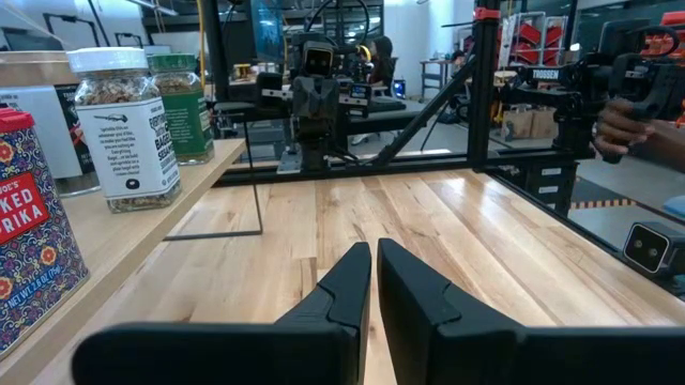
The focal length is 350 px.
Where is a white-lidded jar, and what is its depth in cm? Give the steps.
Location: (118, 101)
Edges: (105, 48), (144, 208)
Apparent size = √((144 - 105)² + (208 - 48)²) = 165 px
Actual size ≈ 10.9 cm
Depth = focal length × actual size / apparent size = 350 × 10.9 / 165 = 23.1 cm
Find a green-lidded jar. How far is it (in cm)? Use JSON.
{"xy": [177, 80], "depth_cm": 35.2}
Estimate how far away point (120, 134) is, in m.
0.23
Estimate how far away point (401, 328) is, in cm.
8.2
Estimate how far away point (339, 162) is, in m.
0.89
